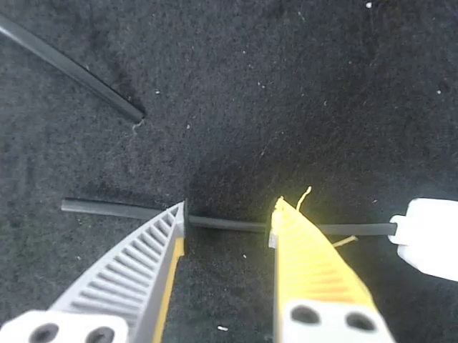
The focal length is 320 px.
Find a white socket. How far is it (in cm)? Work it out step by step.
Pixel: (430, 240)
Opposite edges: (422, 198), (422, 272)
Size in pixels = 272 - 198 = 74 px
Real size ≈ 3.0 cm
Distance from the camera = focal length * real size / size in pixels = 320 * 3.0 / 74 = 13.0 cm
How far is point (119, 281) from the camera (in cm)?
8.7
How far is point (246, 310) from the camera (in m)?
0.143
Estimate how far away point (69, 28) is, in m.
0.127
